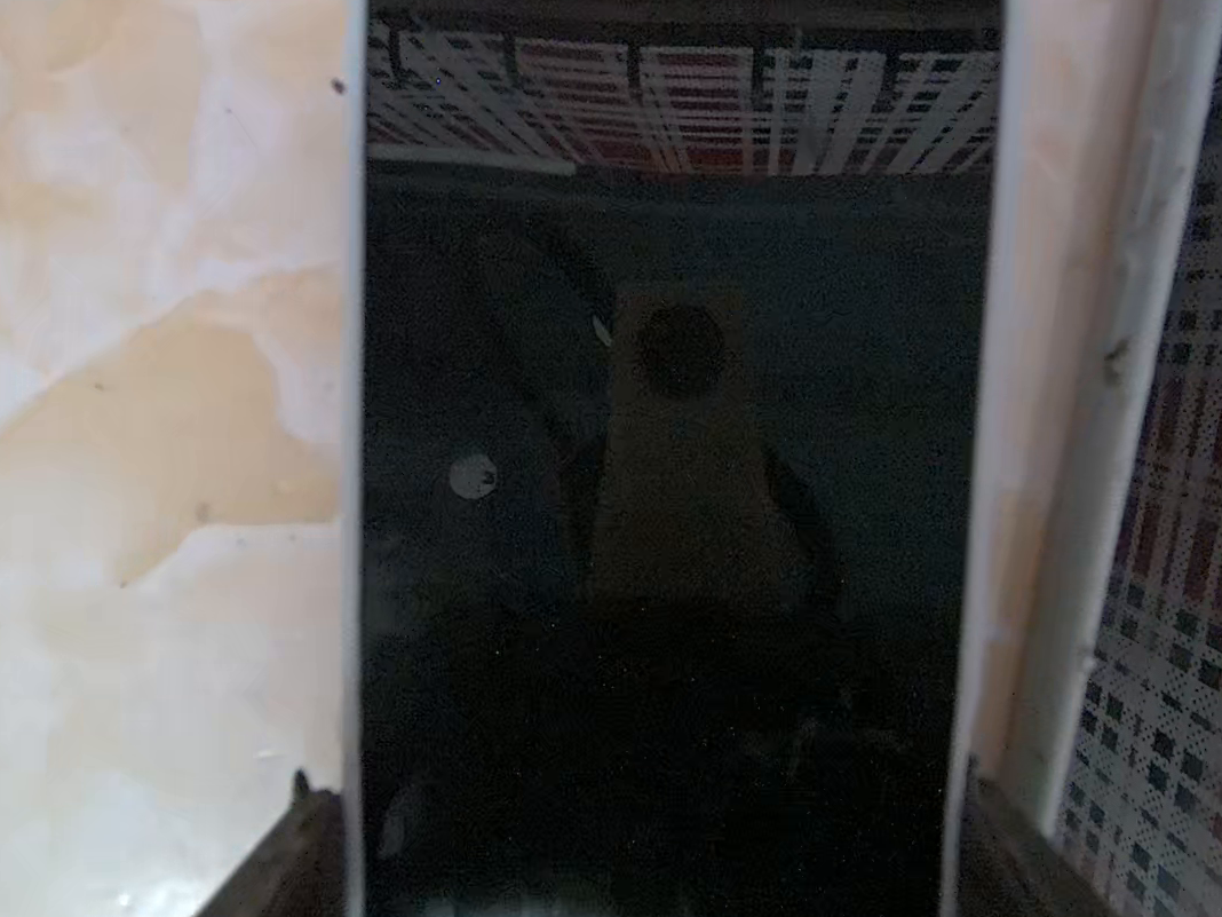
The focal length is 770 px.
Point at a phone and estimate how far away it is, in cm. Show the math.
Location: (682, 518)
Edges: (354, 480), (984, 490)
Span in pixels = √((984 − 354)² + (490 − 480)²) = 630 px
Actual span ≈ 7.2 cm
Depth = focal length × actual span ÷ span in pixels = 770 × 7.2 ÷ 630 = 8.8 cm
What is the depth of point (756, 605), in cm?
8.8
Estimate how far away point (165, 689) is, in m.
0.098
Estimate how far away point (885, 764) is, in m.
0.089
